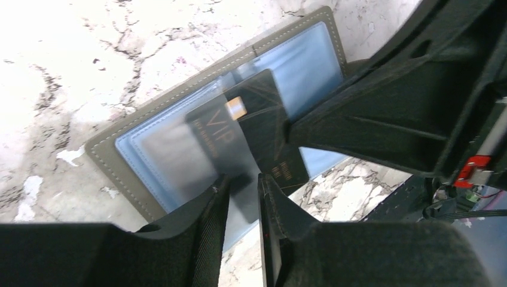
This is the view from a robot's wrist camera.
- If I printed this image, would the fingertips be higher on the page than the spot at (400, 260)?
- Yes.
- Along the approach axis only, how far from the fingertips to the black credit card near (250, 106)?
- About 3 cm.
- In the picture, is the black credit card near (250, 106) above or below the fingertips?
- Above.
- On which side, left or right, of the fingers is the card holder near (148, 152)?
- Left.
